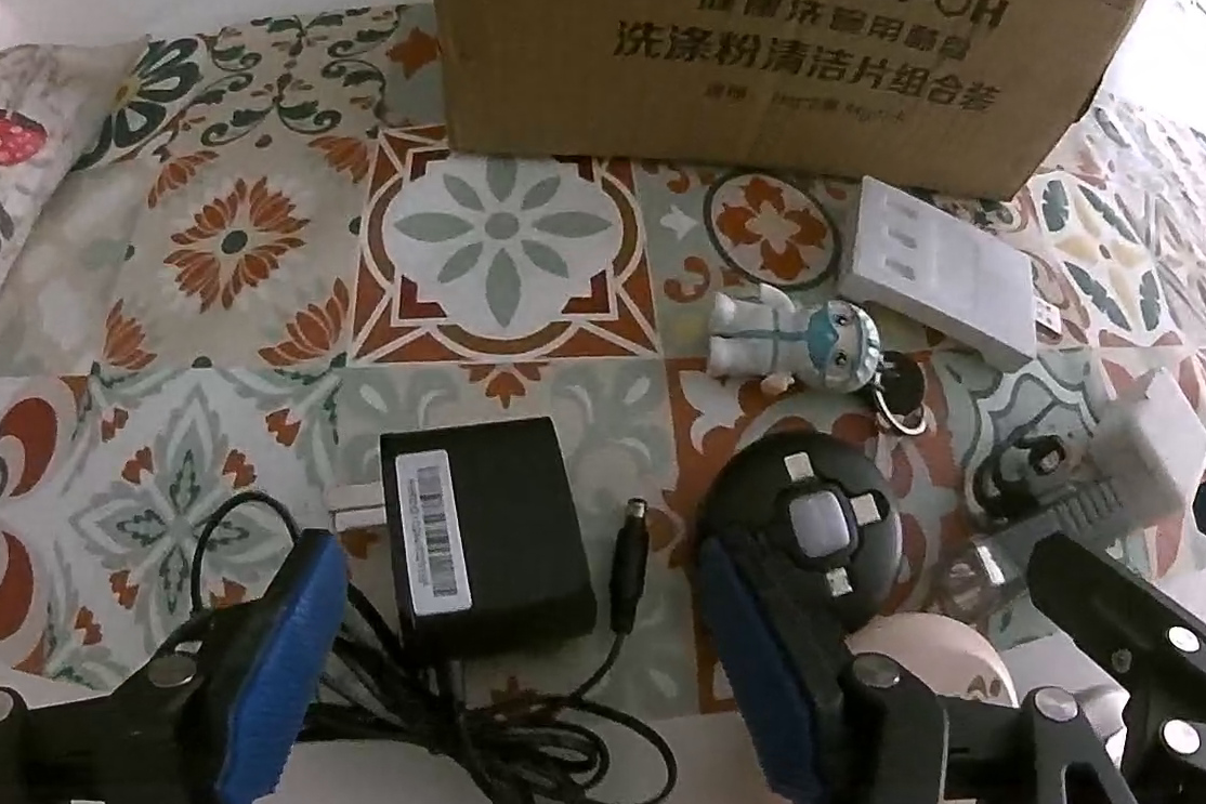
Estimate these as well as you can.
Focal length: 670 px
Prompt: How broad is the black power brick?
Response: Approximately 4.1 cm.

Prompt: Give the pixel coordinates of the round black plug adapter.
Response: x=810, y=534

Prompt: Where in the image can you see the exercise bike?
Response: I can't tell, because I don't see any exercise bike.

